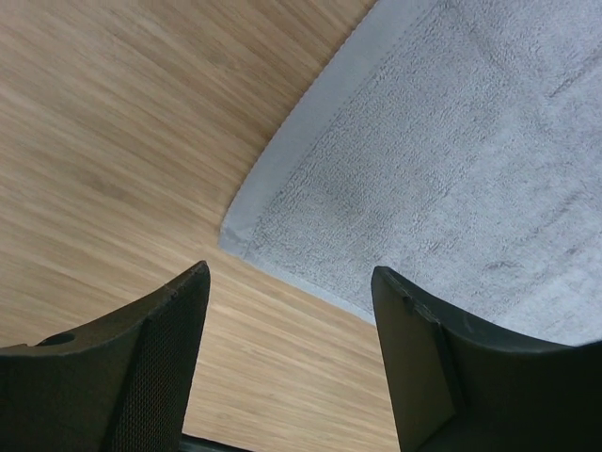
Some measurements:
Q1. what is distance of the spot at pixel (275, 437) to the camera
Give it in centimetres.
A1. 27 centimetres

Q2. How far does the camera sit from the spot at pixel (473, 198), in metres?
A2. 0.17 metres

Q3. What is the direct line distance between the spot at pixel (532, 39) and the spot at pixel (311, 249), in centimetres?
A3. 12 centimetres

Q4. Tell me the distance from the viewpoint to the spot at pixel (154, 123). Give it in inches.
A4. 5 inches

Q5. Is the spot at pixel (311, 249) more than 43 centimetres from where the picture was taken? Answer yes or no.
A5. no

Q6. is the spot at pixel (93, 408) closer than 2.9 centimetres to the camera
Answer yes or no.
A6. no

